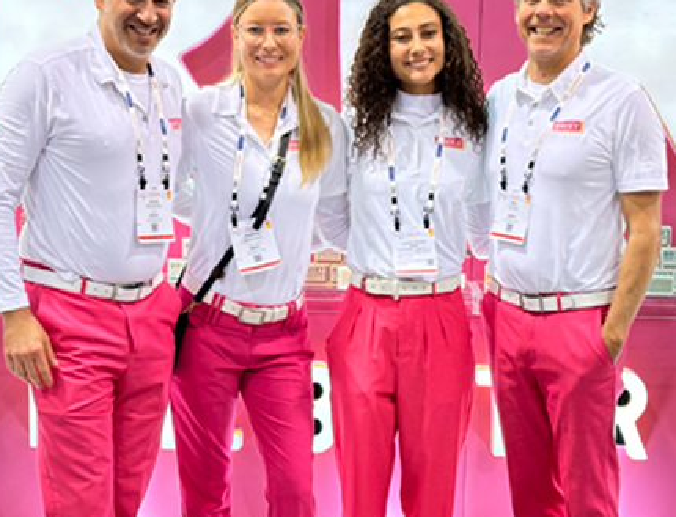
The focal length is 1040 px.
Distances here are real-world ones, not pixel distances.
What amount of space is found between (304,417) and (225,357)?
292 millimetres

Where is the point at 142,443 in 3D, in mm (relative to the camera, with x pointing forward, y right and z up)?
(2735, -523, -495)

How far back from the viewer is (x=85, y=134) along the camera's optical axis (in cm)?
256

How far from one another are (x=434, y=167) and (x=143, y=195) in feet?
2.65

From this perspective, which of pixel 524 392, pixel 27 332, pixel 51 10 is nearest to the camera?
pixel 27 332

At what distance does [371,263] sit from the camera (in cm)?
290

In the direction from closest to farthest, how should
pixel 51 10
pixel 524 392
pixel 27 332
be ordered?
pixel 27 332 → pixel 524 392 → pixel 51 10

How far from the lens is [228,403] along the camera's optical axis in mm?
2889

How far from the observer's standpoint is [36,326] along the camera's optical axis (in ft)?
8.29

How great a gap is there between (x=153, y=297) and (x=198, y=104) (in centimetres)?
57

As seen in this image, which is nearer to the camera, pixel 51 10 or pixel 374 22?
pixel 374 22

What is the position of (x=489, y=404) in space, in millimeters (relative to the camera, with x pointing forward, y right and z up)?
(3725, 548, -528)

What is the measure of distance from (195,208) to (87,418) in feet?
2.19

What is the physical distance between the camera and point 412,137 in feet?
9.57

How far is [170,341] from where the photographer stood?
2.73 meters

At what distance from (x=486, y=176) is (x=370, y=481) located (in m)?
0.95

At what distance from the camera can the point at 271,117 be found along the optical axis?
288cm

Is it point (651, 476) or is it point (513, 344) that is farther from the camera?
point (651, 476)

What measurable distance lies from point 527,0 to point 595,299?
2.74ft

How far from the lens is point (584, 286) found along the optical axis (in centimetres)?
286

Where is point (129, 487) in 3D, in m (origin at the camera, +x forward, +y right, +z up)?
(2.75, -0.56, -0.62)

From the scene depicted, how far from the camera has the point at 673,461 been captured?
3734mm

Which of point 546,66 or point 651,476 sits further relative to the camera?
point 651,476
